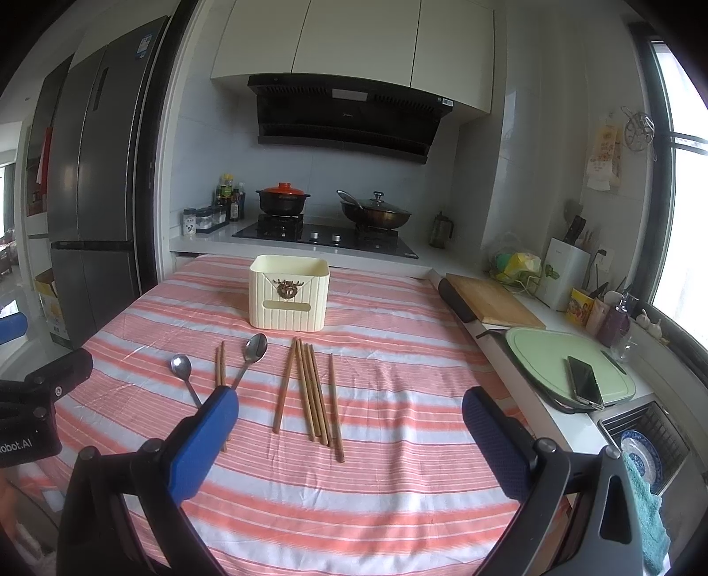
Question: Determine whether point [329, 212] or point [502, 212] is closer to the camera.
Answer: point [502, 212]

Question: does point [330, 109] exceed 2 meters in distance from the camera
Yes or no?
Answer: No.

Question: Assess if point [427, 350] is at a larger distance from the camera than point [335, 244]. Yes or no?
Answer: No.

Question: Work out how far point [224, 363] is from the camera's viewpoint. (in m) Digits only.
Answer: 0.420

